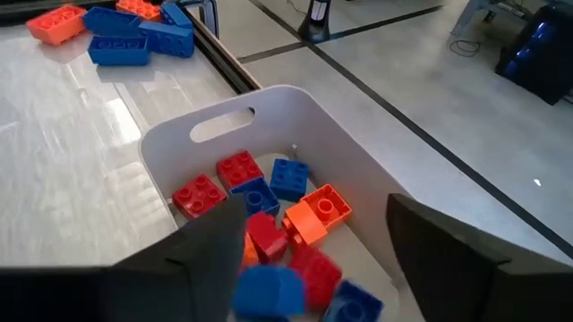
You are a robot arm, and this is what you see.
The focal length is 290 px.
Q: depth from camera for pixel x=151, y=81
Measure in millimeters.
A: 352 mm
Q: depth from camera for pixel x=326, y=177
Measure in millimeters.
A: 258 mm
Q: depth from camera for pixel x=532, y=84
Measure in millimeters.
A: 2014 mm
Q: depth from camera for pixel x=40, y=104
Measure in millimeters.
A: 307 mm
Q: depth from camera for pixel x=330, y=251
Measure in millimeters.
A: 239 mm
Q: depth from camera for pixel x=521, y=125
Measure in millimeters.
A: 1772 mm
